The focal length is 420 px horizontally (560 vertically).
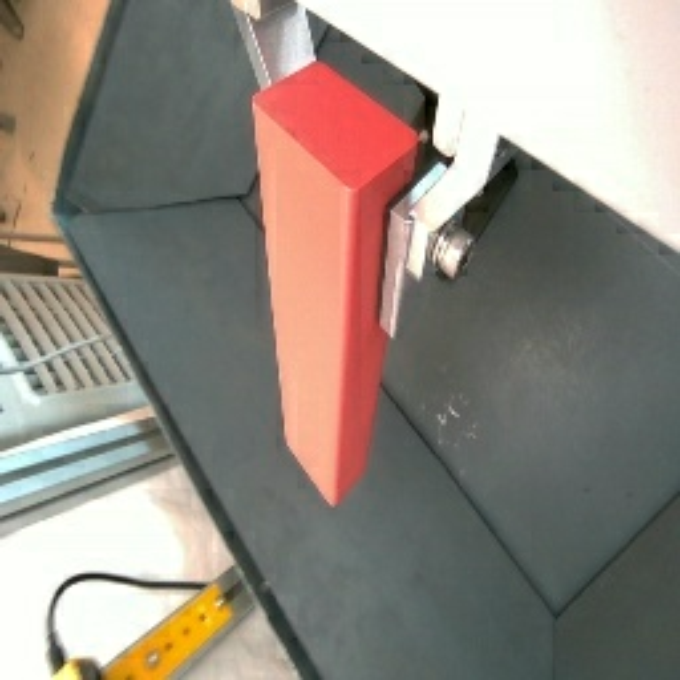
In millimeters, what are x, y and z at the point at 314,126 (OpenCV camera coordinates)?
(-5, -44, 113)

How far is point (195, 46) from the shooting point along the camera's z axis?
503 millimetres

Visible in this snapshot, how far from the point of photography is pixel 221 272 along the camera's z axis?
0.537m

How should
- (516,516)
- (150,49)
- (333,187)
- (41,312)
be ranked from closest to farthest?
(333,187) < (516,516) < (150,49) < (41,312)

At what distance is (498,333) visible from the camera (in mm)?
434

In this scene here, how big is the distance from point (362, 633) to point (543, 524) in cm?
20.1

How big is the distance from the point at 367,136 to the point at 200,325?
0.430 meters

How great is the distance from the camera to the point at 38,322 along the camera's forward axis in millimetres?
1042

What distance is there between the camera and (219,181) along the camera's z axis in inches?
22.34

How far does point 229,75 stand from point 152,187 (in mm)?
154

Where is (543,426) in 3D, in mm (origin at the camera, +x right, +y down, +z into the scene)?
(213, 66, 417)

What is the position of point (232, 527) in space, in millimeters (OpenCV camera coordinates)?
(-104, 147, 431)

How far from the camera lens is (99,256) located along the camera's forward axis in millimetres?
536

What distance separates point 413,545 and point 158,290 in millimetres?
378

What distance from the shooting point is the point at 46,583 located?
1.248ft

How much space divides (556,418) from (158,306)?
459mm

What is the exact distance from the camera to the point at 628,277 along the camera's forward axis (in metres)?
0.378

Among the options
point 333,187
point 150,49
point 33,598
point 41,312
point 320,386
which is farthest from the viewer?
point 41,312

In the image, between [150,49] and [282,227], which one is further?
[150,49]

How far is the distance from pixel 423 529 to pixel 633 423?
0.692ft

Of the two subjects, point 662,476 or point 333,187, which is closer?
point 333,187

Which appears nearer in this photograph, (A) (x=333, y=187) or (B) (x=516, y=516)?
(A) (x=333, y=187)

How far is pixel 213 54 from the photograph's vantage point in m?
0.508
